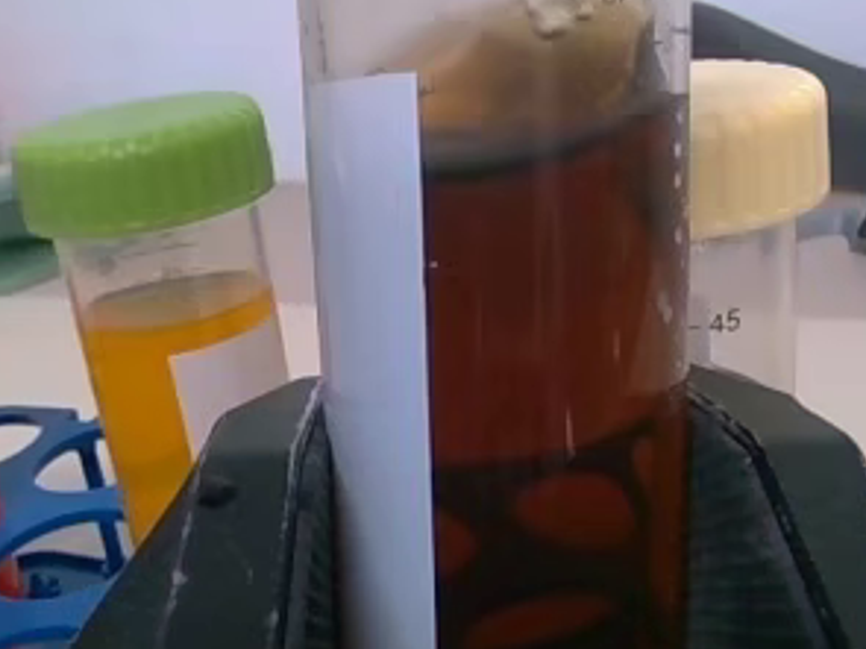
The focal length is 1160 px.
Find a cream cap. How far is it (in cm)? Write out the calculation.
Location: (755, 115)
Edges: (760, 63), (760, 227)
Size in the image = 227 - 63 = 164 px
Physical size ≈ 1.8 cm
Depth = focal length * physical size / size in the image = 1160 * 1.8 / 164 = 12.7 cm
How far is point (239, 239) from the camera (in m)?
0.158
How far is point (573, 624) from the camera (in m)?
0.076
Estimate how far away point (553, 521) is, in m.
0.074
